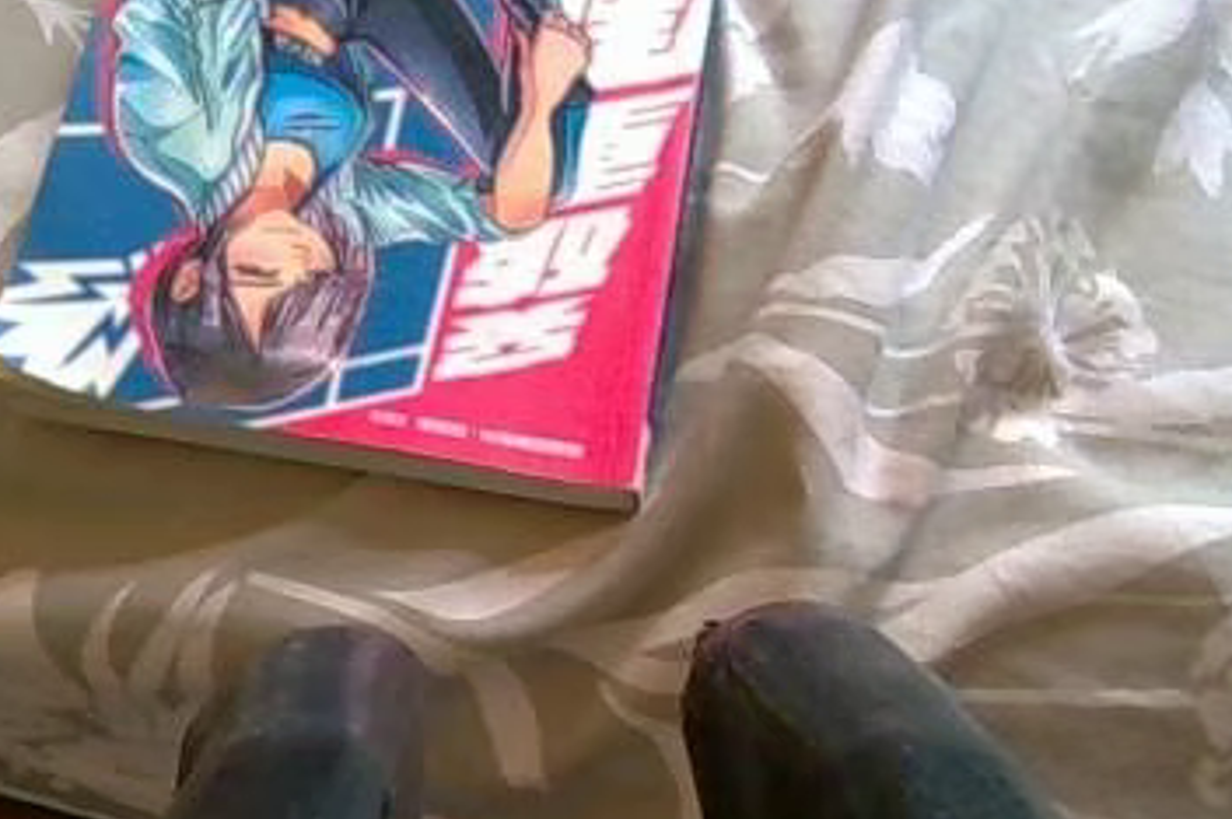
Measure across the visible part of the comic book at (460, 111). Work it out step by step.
Physical span ≈ 14.6 cm
Edge pixels: (86, 51), (691, 148)
Span in the image = √((691 − 86)² + (148 − 51)²) = 613 px
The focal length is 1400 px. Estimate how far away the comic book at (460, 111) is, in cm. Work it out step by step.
Depth = focal length × physical span / span in the image = 1400 × 14.6 / 613 = 33.3 cm
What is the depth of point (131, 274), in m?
0.318
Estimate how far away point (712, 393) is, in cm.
31.6
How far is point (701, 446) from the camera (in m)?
0.314
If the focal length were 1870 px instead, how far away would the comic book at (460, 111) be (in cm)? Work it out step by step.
Depth = focal length × physical span / span in the image = 1870 × 14.6 / 613 = 44.5 cm
